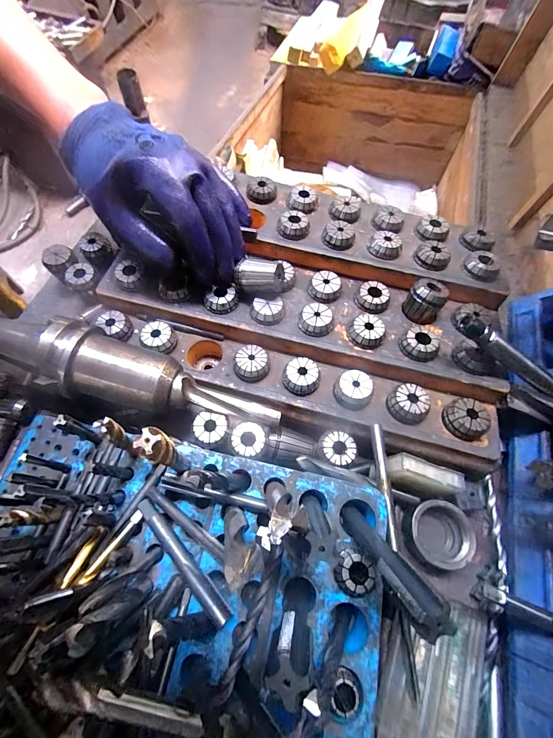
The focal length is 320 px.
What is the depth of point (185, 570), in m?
0.201
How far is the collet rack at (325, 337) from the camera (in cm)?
29.7
